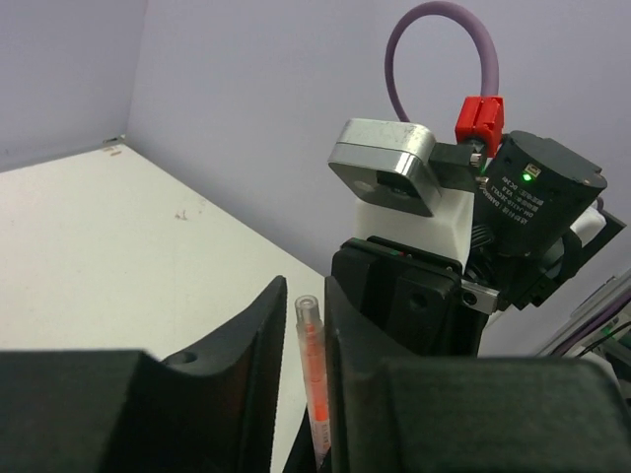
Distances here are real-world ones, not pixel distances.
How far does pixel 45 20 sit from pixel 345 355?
0.804m

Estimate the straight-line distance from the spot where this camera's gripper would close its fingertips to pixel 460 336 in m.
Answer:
0.089

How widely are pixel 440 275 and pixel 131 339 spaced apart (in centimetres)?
49.9

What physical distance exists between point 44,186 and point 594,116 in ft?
2.990

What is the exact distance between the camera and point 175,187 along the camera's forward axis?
33.16 inches

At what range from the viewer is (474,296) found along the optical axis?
167 mm

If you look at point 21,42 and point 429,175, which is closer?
point 429,175

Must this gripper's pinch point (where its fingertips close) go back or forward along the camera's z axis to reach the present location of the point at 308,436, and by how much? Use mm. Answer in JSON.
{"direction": "forward", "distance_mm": 21}

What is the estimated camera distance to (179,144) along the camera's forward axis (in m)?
0.882

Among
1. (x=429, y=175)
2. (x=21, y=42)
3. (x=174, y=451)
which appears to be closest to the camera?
(x=174, y=451)

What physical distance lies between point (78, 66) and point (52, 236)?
13.52 inches

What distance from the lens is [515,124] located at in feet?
2.002

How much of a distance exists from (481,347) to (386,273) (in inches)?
28.20

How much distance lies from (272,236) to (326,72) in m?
0.370

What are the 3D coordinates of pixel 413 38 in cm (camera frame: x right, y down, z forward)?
(14.9, -32.5, 61.7)

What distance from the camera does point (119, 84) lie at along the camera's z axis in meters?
0.826

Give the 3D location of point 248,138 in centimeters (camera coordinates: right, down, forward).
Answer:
(-15.3, -21.2, 80.7)

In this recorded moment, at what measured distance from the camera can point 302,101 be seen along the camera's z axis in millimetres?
733

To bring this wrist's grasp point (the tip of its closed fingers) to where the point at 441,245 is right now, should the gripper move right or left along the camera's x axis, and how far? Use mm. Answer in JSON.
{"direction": "right", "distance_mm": 61}

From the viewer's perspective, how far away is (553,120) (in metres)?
0.589

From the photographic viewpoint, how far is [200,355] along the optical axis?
0.253ft

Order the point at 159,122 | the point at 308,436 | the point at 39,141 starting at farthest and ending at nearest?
the point at 159,122, the point at 39,141, the point at 308,436

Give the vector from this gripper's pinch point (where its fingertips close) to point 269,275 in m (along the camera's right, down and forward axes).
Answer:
(-0.095, 0.047, 0.613)

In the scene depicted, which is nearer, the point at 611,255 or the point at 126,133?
the point at 611,255

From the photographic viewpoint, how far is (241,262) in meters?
0.747

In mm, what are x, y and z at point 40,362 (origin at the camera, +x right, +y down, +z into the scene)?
(-25, 11, 34)

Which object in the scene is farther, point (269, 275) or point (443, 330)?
point (269, 275)
